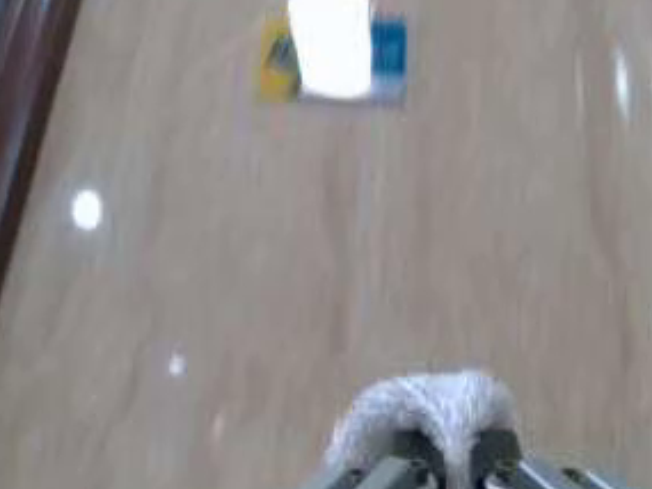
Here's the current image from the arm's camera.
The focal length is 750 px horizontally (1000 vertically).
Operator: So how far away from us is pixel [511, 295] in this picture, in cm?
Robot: 37.8
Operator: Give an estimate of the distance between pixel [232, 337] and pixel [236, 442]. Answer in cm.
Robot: 4.2
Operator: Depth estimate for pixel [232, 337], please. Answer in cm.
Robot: 38.9
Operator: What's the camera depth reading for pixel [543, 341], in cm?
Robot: 36.8
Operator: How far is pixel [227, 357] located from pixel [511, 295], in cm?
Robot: 14.8
